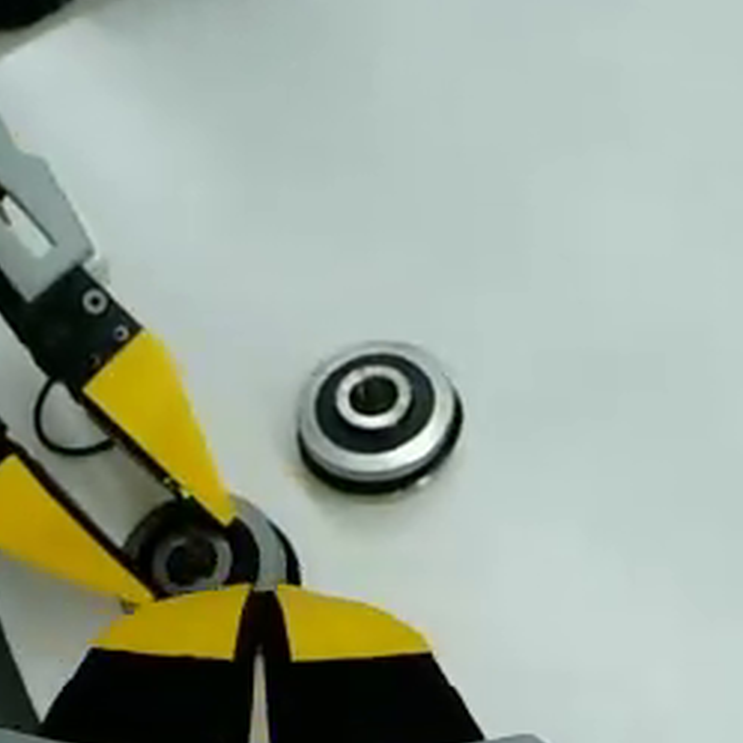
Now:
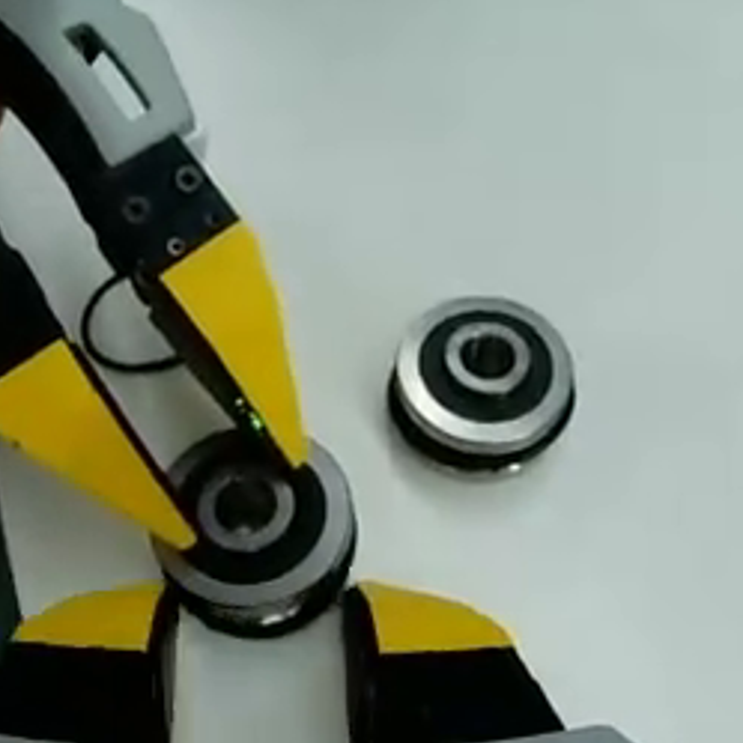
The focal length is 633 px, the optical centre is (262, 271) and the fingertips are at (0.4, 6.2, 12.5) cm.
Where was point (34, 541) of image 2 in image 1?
[25, 619]
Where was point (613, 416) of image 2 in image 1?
[504, 425]
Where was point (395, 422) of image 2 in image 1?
[305, 463]
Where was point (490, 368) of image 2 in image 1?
[377, 406]
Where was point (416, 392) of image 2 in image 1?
[315, 438]
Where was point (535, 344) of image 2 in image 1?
[416, 377]
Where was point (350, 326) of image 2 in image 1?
[256, 386]
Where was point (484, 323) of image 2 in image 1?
[368, 367]
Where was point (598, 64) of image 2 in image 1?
[476, 88]
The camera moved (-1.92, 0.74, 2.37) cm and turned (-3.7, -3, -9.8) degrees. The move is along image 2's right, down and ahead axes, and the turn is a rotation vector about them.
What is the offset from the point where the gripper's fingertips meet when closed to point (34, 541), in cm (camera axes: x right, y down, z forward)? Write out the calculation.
Same point in image 1: (25, 619)
Lens distortion: too large to triangulate
Estimated depth ≈ 14.1 cm
Right of the camera ≈ -5.7 cm
Down from the camera ≈ 6.8 cm
From the fingertips = (right, down, depth) − fingertips = (-5.7, 6.8, 14.1) − (0.4, 6.2, 12.5) = (-6.1, 0.6, 1.6) cm
Would the fingertips close on that exact spot? no
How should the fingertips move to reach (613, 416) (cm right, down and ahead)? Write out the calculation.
Same point in image 1: (504, 425)
Lens distortion: too large to triangulate
Estimated depth ≈ 13.6 cm
Right of the camera ≈ 8.6 cm
Down from the camera ≈ 3.6 cm
From the fingertips = (right, down, depth) − fingertips = (8.6, 3.6, 13.6) − (0.4, 6.2, 12.5) = (8.2, -2.6, 1.1) cm
Would the fingertips close on that exact spot? no
